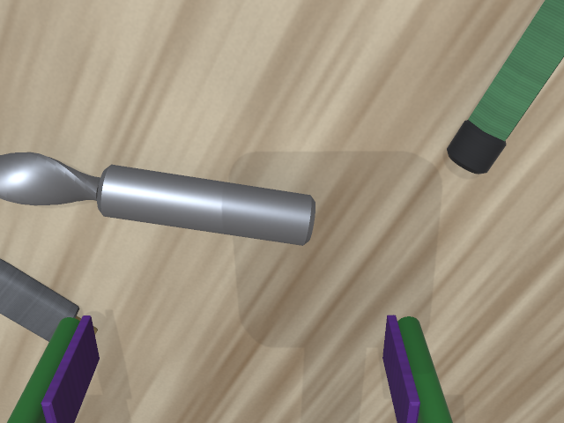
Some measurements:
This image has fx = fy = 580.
* **real distance the plug at 18,296 to the point at 269,70:** 83 mm
* **real distance the point at 510,337 to the point at 508,263:** 25 mm
* **real distance the point at 393,270 to the point at 123,282:** 68 mm
* **real distance the point at 531,159 to the point at 11,29:** 114 mm
* **the plug at 18,296 camera range:** 141 mm
